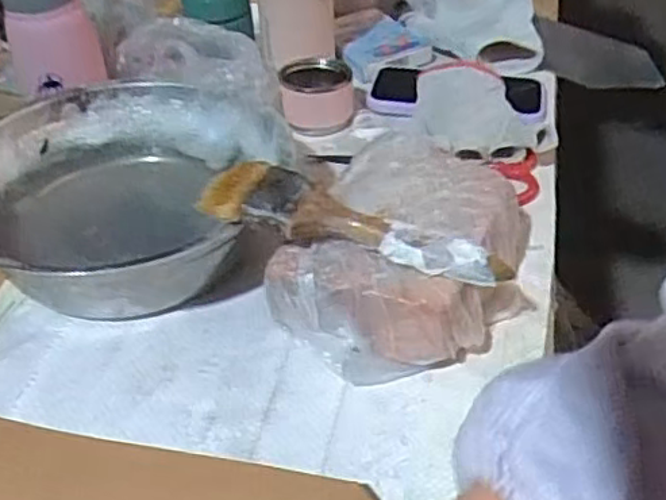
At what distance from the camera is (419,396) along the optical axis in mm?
437

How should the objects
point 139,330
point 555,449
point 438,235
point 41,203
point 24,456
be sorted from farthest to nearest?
point 41,203 → point 139,330 → point 438,235 → point 24,456 → point 555,449

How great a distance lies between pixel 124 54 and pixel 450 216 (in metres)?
0.350

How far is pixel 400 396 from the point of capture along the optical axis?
0.436 metres

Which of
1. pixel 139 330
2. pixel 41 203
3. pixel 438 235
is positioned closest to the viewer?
pixel 438 235

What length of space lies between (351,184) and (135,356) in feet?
0.576

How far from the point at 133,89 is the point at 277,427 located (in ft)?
1.035

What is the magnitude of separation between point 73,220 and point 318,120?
22.7cm

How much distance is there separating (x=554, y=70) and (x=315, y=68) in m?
0.232

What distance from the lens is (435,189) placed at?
1.610ft

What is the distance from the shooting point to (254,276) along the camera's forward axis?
0.506 meters

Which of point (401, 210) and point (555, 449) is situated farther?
point (401, 210)

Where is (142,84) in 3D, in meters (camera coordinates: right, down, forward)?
(-0.151, -0.132, 0.606)

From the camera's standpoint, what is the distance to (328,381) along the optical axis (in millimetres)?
443

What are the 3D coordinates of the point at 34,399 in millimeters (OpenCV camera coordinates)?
(-172, 86, 437)

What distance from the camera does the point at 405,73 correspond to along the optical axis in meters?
0.728

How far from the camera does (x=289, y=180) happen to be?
0.455 metres

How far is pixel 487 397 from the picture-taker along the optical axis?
324 mm

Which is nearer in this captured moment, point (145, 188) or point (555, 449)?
point (555, 449)

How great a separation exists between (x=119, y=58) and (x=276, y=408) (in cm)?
37.4

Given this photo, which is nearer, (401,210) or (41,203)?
(401,210)

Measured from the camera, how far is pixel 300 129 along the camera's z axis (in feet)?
2.161

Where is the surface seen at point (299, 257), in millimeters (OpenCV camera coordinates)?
(-20, 4, 452)
